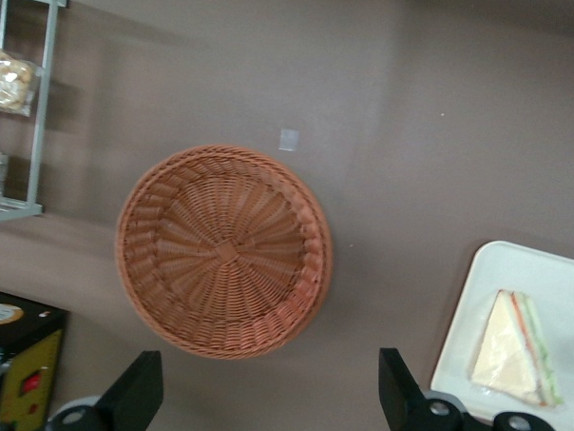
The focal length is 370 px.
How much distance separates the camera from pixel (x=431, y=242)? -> 52.7 cm
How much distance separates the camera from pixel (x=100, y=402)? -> 11.2 cm
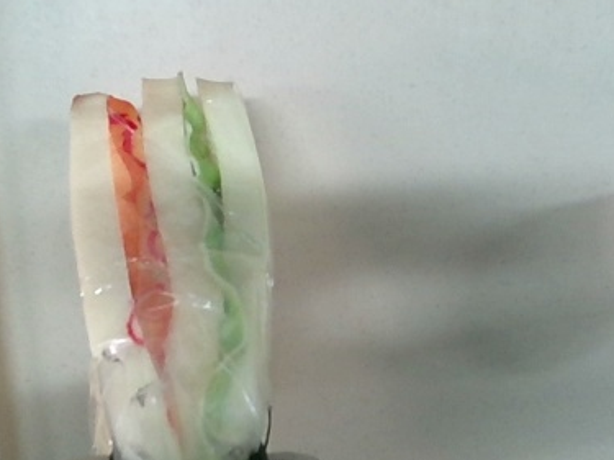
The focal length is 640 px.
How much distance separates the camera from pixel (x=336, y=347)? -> 23.2 cm
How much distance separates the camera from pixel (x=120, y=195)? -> 13.5 cm
